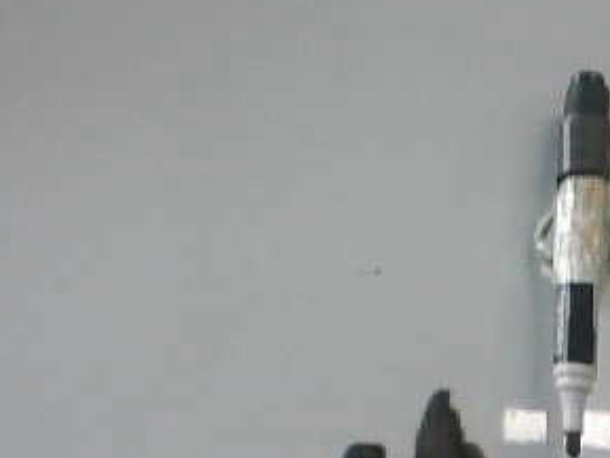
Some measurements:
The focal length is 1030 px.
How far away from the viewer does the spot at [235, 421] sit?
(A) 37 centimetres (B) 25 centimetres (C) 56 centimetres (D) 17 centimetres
(A) 37 centimetres
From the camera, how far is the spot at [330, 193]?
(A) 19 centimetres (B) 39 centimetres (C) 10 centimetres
(B) 39 centimetres
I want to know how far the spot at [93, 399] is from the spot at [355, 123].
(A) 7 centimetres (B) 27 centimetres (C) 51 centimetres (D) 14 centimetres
(D) 14 centimetres
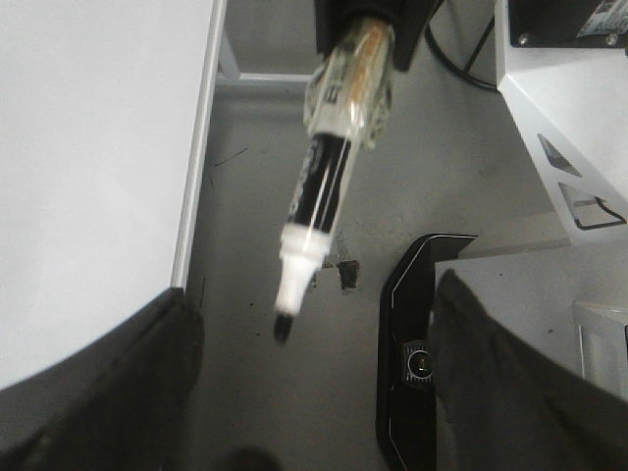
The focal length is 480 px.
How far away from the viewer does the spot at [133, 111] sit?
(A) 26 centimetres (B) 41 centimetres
(B) 41 centimetres
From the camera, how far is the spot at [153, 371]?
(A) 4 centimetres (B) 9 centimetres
(B) 9 centimetres
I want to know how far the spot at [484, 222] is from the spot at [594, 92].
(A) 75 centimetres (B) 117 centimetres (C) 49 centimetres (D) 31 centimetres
(A) 75 centimetres
